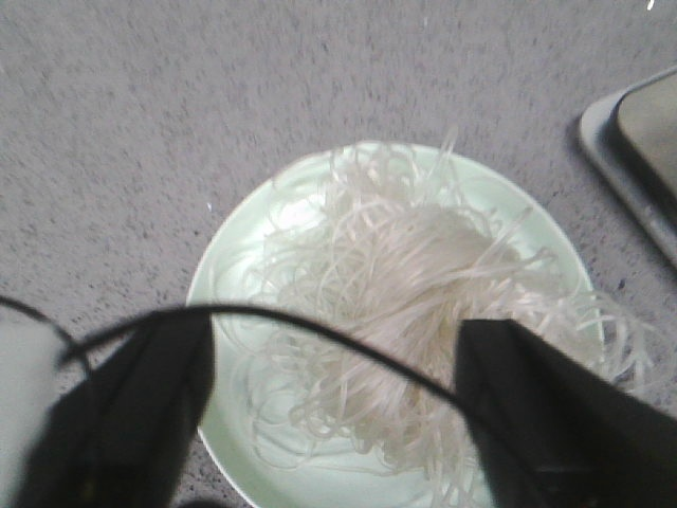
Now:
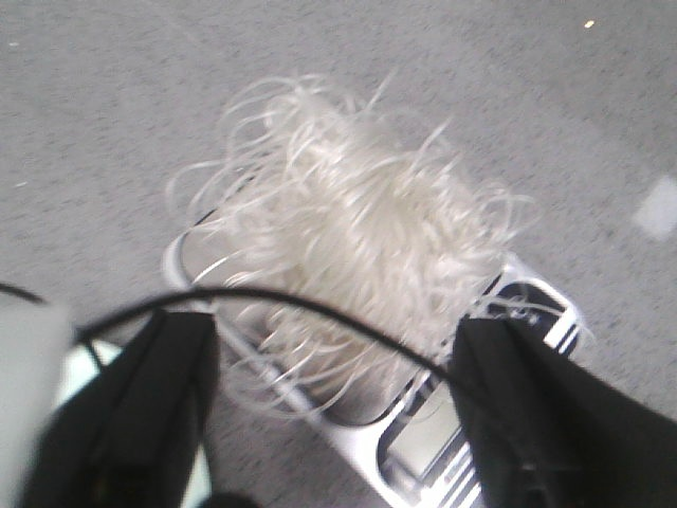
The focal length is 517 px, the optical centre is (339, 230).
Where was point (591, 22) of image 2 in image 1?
out of view
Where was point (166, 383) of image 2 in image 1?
on the gripper
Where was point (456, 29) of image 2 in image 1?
out of view
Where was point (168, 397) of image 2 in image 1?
on the gripper
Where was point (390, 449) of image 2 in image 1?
out of view
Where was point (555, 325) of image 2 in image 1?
out of view
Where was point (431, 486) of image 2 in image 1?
out of view
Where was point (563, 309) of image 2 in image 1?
out of view
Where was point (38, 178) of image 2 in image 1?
[457, 20]
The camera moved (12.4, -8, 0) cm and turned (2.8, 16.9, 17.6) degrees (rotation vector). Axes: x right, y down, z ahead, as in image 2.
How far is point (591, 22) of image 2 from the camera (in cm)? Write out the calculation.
Match in image 1: out of view, so can't triangulate
Depth by eye ≈ 42.1 cm
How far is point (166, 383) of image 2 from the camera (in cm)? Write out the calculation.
Match in image 1: it moves with the camera, so can't triangulate
Depth by eye ≈ 8.6 cm
